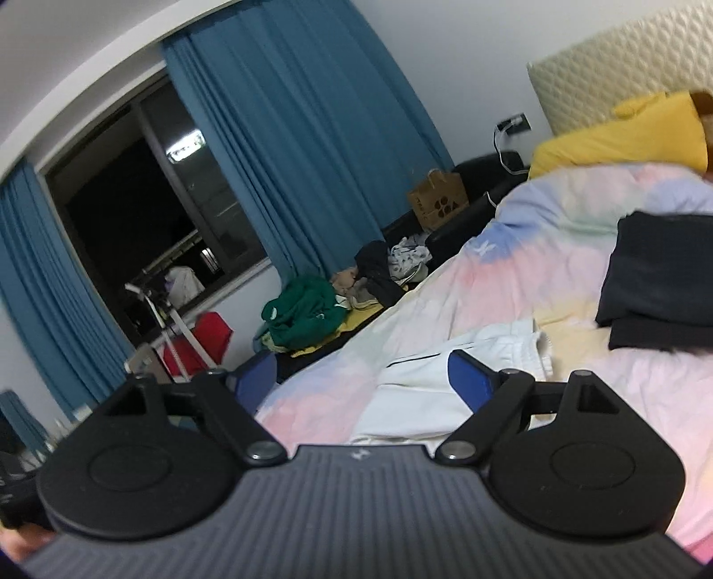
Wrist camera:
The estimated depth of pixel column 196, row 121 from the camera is 152 centimeters.
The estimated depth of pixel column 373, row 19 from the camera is 163 centimeters.
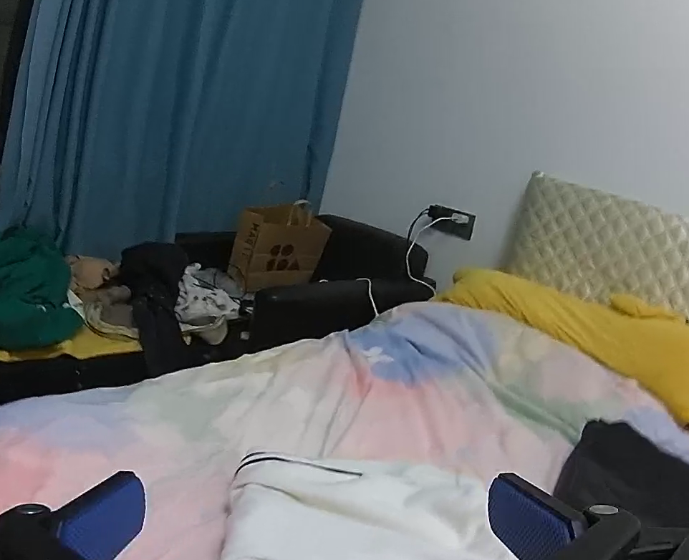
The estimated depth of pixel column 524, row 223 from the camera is 162 centimeters.
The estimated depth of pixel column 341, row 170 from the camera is 214 centimeters.
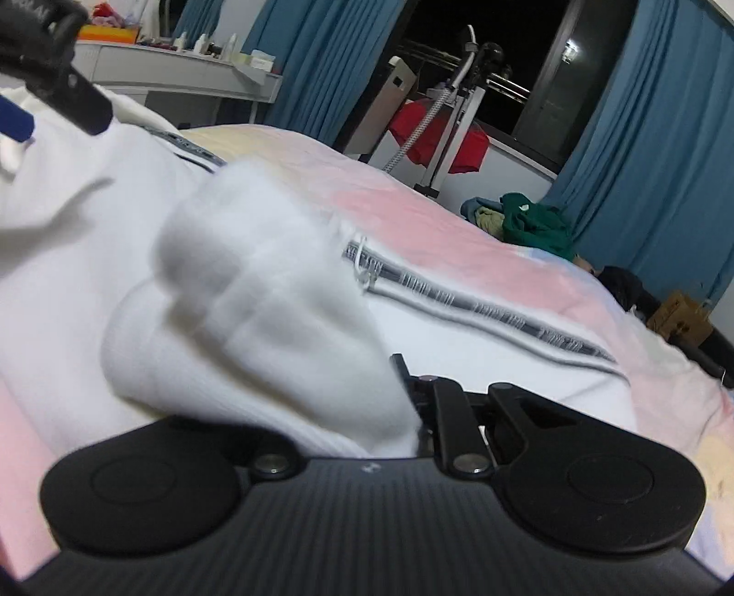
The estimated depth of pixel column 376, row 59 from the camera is 164 centimeters.
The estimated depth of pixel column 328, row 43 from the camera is 159 centimeters.
